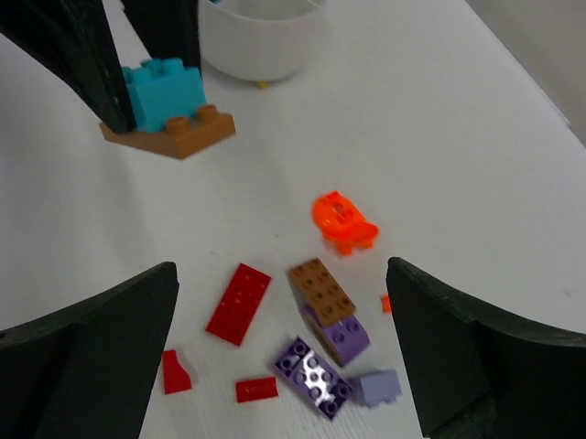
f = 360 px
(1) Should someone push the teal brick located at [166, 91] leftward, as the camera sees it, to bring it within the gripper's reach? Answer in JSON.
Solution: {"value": "no"}
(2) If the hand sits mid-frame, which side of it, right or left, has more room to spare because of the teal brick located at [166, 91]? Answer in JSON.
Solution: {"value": "right"}
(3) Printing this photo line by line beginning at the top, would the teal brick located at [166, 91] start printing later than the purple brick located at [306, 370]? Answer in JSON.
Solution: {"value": "no"}
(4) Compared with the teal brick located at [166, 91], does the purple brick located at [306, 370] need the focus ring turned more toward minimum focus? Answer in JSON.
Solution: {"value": "no"}
